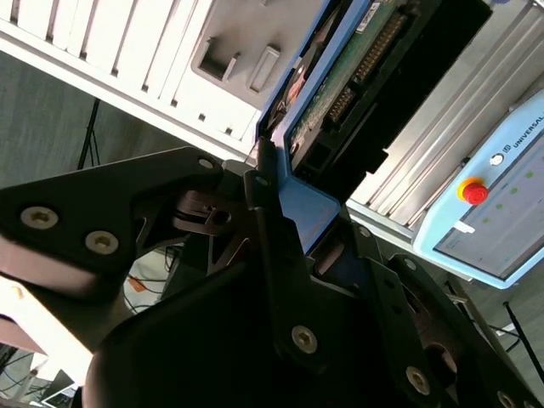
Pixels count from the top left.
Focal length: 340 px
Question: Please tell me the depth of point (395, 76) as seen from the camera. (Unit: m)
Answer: approx. 0.113 m

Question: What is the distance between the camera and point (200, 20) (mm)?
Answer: approx. 390 mm

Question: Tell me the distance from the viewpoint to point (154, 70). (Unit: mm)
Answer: approx. 419 mm

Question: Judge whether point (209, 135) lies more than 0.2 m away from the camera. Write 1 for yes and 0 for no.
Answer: 1

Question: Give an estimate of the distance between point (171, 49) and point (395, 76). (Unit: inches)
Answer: approx. 14.4 in

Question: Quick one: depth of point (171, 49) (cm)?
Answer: approx. 40.6 cm

